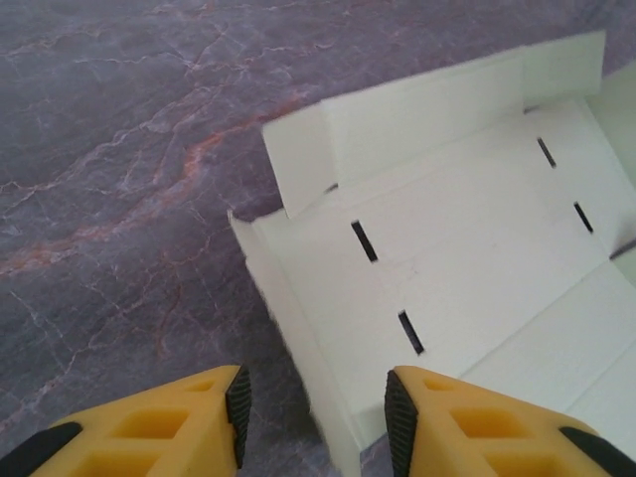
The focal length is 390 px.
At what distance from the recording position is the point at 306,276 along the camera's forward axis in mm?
162

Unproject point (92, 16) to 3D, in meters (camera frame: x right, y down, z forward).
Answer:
(-0.121, -0.123, 0.213)

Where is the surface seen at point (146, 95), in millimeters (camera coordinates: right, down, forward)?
(-85, -73, 199)

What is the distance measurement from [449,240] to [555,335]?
0.071m

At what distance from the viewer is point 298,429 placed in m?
0.149

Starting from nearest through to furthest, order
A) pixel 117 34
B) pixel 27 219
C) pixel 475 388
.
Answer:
pixel 475 388, pixel 27 219, pixel 117 34

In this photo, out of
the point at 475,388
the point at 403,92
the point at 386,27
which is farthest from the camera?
the point at 386,27

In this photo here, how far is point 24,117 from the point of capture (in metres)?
0.176

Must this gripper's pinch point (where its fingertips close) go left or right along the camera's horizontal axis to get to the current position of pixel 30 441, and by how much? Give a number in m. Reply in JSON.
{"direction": "left", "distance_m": 0.044}

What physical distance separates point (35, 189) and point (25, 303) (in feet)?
0.164

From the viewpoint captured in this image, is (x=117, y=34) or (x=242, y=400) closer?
(x=242, y=400)

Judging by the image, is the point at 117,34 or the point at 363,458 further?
the point at 117,34

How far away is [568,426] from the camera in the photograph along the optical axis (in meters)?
0.063

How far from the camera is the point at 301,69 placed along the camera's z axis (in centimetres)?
23.6

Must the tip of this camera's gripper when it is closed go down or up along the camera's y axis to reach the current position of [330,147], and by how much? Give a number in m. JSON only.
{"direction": "up", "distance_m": 0.074}

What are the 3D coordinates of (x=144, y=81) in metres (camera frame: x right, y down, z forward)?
(-0.088, -0.082, 0.202)

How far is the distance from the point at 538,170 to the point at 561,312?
8.4 centimetres

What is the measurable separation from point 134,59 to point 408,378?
0.212 m

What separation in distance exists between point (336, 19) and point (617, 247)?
23.1 centimetres

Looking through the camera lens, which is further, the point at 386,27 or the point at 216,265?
the point at 386,27

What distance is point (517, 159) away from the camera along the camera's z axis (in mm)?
227

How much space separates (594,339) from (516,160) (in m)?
0.105

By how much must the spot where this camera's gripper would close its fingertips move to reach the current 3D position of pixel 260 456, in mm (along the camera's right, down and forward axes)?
(-20, 45, 48)

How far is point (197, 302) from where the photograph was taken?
160mm

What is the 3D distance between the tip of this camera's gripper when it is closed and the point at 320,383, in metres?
0.063

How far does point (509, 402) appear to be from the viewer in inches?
2.80

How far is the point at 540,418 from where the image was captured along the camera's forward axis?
2.58 inches
